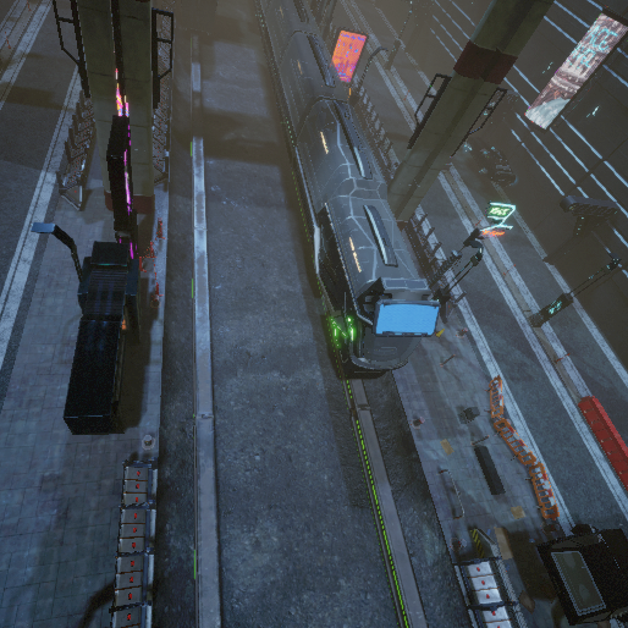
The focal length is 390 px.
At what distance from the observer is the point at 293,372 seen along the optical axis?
1784 centimetres

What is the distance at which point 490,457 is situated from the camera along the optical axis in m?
16.8

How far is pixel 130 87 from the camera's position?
13813mm

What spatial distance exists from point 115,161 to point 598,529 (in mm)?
21533

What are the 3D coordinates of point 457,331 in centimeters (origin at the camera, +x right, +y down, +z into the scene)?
(736, 87, 2089)

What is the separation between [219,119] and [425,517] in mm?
27037

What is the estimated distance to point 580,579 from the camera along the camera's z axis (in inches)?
535

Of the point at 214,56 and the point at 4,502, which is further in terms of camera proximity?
the point at 214,56

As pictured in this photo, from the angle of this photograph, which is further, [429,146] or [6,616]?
[429,146]

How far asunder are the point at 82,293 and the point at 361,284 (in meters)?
10.3

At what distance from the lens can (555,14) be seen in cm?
2698

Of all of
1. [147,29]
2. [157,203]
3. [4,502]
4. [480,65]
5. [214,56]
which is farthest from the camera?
[214,56]

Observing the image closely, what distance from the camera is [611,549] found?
1455cm

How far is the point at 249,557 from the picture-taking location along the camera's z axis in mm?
13405

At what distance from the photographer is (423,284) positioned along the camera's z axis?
14835mm

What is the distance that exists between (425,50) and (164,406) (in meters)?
43.8

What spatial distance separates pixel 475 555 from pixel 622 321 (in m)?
16.7

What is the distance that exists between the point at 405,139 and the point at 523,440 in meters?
23.4

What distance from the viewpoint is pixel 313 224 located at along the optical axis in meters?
19.8

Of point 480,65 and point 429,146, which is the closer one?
point 480,65

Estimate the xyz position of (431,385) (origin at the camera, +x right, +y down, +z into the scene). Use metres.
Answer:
(5.33, 3.23, 18.45)

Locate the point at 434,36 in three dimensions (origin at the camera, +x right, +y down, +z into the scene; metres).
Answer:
(11.87, -27.75, 38.99)

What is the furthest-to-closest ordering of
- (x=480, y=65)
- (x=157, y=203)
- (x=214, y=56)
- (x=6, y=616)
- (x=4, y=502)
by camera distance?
(x=214, y=56) → (x=157, y=203) → (x=480, y=65) → (x=4, y=502) → (x=6, y=616)
